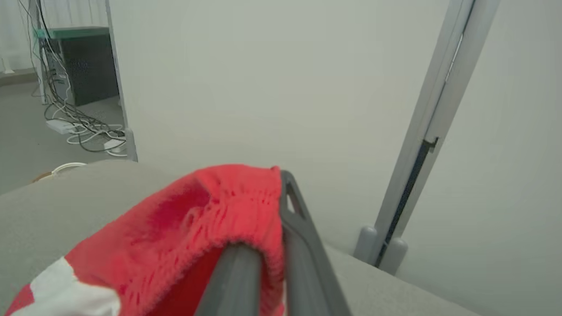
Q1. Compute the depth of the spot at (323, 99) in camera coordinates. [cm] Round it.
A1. about 61 cm

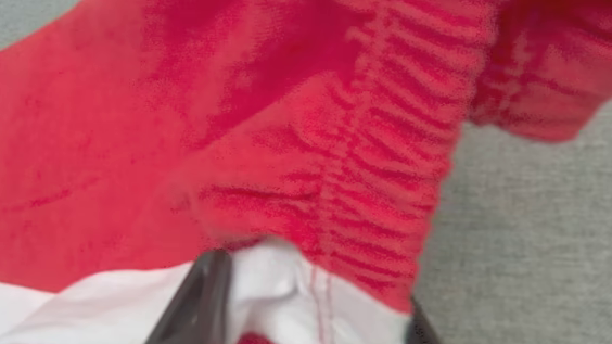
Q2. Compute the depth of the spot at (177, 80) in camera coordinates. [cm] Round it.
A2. about 13 cm

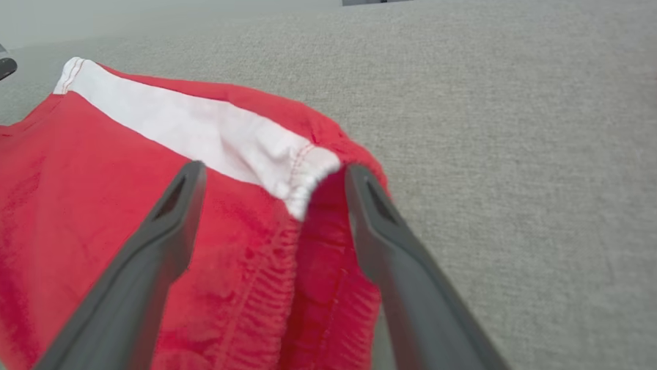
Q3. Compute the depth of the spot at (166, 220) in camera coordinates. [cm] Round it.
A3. about 8 cm

